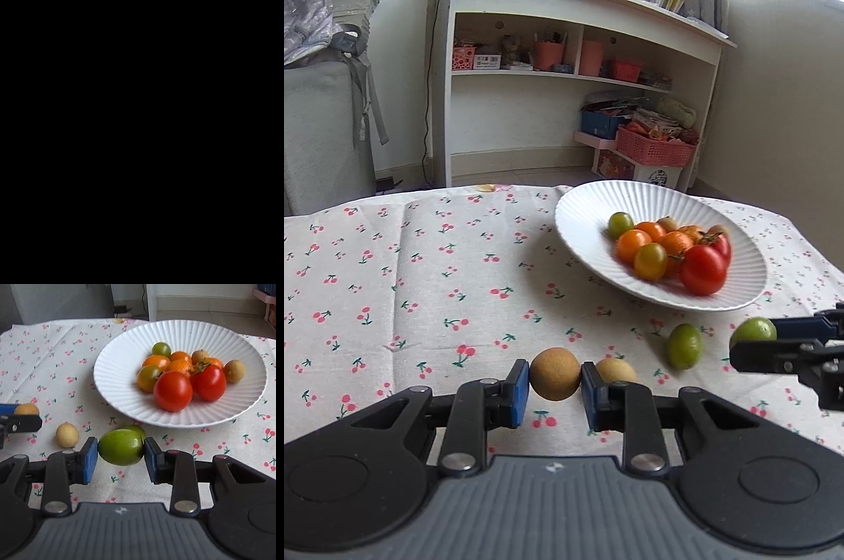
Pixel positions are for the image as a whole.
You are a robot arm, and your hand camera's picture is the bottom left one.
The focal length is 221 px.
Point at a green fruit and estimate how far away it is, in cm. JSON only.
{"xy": [121, 447], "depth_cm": 13.3}
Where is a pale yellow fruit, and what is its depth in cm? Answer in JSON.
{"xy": [66, 435], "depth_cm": 21.9}
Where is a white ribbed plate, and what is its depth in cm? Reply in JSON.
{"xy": [122, 371], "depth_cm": 27.8}
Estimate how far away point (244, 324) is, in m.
1.057
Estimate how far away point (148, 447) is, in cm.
12.0
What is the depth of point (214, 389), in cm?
20.9
